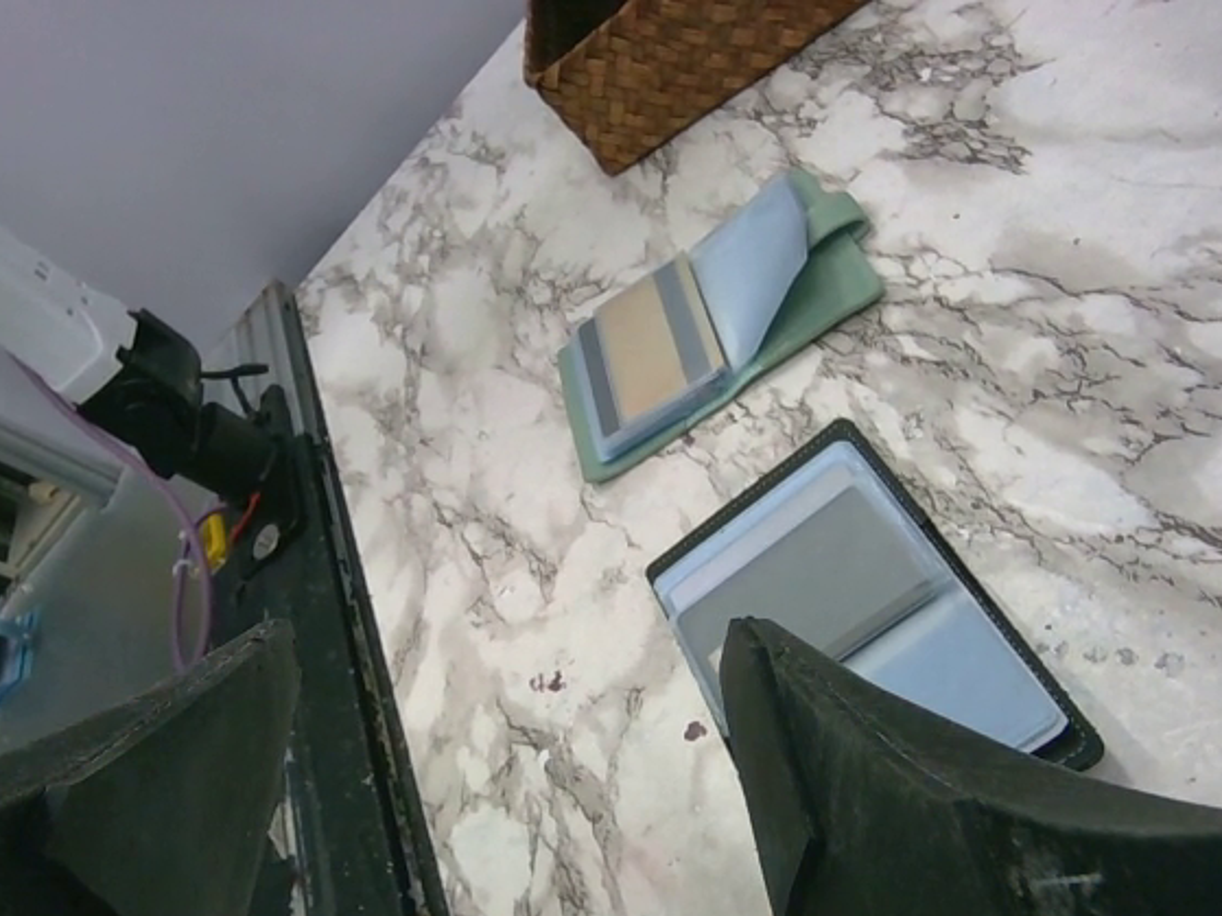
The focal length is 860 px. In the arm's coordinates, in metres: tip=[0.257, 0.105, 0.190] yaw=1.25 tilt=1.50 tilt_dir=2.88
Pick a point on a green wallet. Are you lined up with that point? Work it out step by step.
Green wallet: at (838, 283)
Where the gripper would land if lowered straight down: (894, 850)
Gap right in the picture ≈ 0.036 m (measured parallel to the ground, though from here the point appears left of the landing spot)
Gap up in the picture ≈ 0.227 m
Picture right, in the arm's axes = (cos(yaw), sin(yaw)) = (cos(1.25), sin(1.25)) = (0.315, 0.949)
Picture up, in the arm's axes = (-sin(yaw), cos(yaw)) = (-0.949, 0.315)
Move = gap right × picture right + gap up × picture up = 0.036 × (0.315, 0.949) + 0.227 × (-0.949, 0.315) = (-0.204, 0.106) m
Goal = tip + move = (0.257, 0.105) + (-0.204, 0.106) = (0.053, 0.211) m
Distance to move = √((-0.204)² + 0.106²) = 0.230 m
Lined up (within 0.02 m)? 0.230 ≥ 0.02, so no
